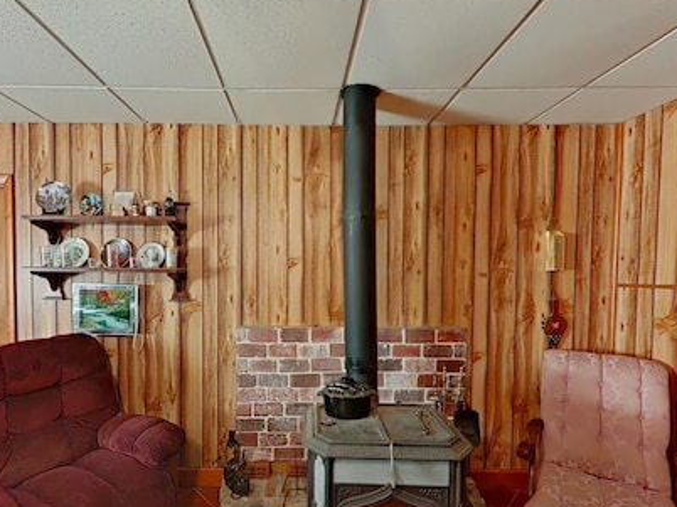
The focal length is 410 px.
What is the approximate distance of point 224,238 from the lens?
262 centimetres

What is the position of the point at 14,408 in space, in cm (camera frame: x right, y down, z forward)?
(-168, 80, 188)

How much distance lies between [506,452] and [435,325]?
3.18 feet

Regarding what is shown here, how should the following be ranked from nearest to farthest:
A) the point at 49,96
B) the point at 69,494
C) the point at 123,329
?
the point at 69,494 < the point at 49,96 < the point at 123,329

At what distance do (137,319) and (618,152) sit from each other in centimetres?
323

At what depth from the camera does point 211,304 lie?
2.59 metres

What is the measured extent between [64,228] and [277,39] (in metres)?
1.88

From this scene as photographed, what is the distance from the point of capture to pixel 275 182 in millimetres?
2675

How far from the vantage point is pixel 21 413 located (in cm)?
190

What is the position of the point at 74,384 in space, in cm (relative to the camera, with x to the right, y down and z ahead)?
(-155, 77, 218)

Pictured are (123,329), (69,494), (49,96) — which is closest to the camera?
(69,494)

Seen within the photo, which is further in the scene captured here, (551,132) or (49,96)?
(551,132)

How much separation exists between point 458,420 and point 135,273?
217 cm

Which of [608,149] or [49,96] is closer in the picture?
[49,96]

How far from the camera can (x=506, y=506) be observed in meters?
2.53

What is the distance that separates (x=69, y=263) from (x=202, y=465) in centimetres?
159

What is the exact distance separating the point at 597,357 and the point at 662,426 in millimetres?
434

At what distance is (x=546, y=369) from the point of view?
2.59m

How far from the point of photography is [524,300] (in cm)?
280

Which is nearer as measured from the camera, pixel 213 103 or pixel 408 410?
pixel 408 410

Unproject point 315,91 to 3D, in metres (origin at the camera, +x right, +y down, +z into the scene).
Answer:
(-0.14, -0.82, 2.19)

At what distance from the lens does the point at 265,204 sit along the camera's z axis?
2.66m

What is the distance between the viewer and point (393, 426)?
1674mm
